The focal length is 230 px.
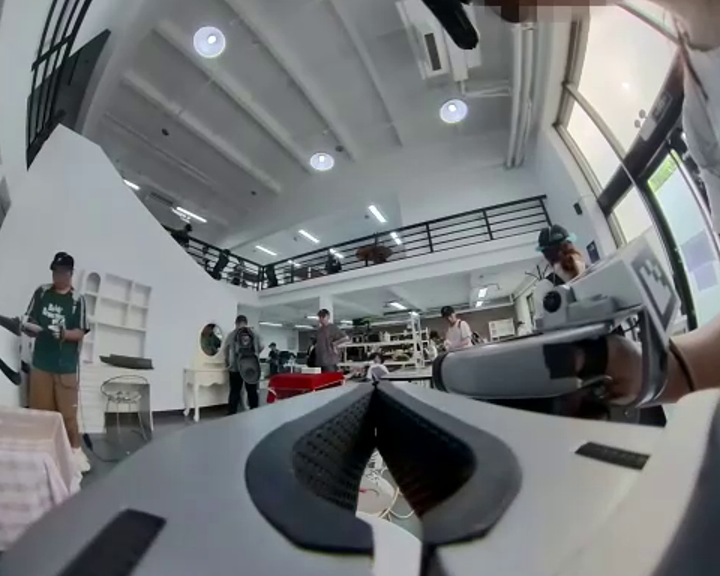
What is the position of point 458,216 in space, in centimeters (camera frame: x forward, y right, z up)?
(349.7, 164.1, 119.7)

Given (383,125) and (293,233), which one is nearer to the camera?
(383,125)

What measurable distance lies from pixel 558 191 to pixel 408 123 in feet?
8.85

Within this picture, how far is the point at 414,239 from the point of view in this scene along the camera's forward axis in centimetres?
377.2

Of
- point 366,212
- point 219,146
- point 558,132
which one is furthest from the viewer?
point 366,212

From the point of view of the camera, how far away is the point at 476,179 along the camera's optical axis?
348.9 cm

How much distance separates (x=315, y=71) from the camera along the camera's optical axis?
253.5 centimetres

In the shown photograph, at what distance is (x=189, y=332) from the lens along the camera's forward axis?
2.54 meters

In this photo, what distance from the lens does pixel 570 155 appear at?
7.264 feet

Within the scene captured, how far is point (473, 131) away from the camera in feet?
10.94

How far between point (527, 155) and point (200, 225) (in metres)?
7.11

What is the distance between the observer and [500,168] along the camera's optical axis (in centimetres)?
335.7

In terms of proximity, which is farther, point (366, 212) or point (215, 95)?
point (366, 212)

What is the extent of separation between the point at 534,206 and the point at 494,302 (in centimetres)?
250.1

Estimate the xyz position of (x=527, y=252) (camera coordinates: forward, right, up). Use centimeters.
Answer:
(279.2, 242.0, 50.2)

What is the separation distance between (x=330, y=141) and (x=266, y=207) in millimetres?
2090

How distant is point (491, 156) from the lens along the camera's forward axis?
3.38m

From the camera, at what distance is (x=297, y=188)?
4.58 metres

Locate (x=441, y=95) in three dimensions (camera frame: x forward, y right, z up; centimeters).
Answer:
(276.8, 125.3, 304.3)

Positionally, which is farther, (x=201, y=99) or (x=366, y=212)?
(x=366, y=212)

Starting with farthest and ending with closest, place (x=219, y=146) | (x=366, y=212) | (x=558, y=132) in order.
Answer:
1. (x=366, y=212)
2. (x=219, y=146)
3. (x=558, y=132)

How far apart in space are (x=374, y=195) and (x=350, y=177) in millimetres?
681

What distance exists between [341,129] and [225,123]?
6.586 feet
